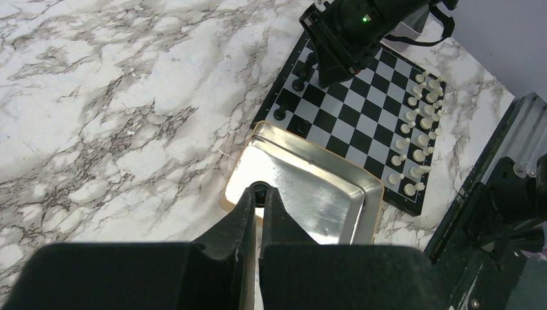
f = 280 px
Prompt: How far from the camera would you say pixel (x=503, y=57) is?
(a) 60 cm
(b) 114 cm
Response: a

Prompt: Depth reading at pixel (x=123, y=196)?
(a) 62 cm
(b) 33 cm
Response: b

Prompt: Which of these is closer to the viewer: pixel (x=77, y=206) or pixel (x=278, y=21)?
(a) pixel (x=77, y=206)
(b) pixel (x=278, y=21)
Response: a

